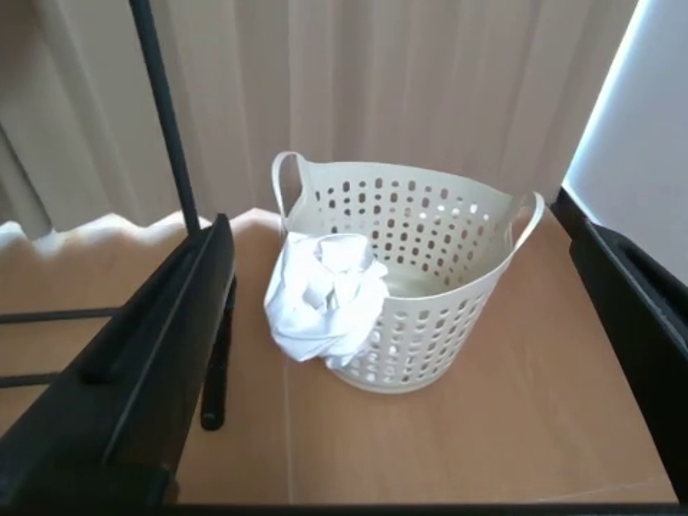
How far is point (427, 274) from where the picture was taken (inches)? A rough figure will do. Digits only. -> 43
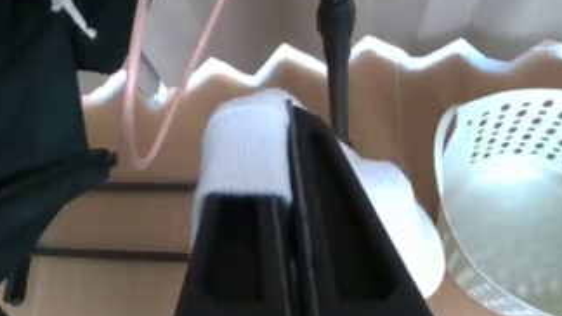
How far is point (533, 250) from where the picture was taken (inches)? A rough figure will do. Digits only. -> 47
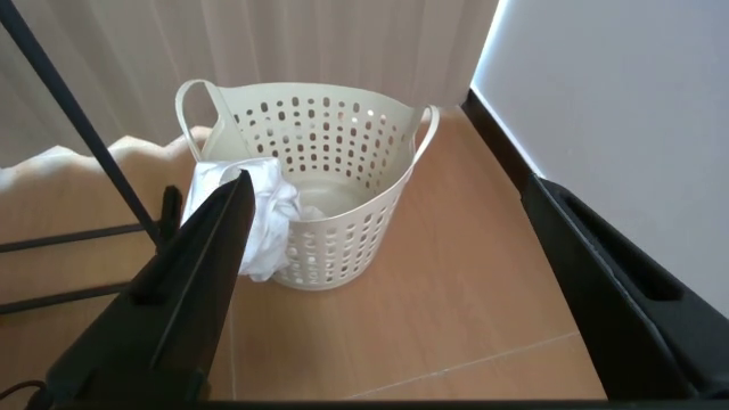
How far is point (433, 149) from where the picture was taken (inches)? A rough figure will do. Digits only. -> 46
